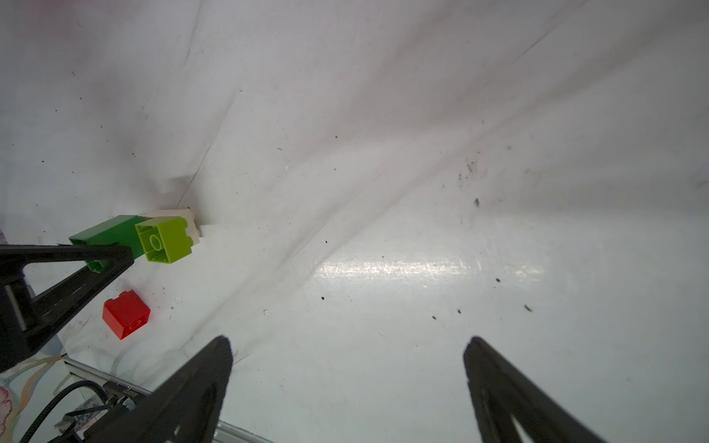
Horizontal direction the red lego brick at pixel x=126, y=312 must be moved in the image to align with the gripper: right.
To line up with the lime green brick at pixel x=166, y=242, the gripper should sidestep left.
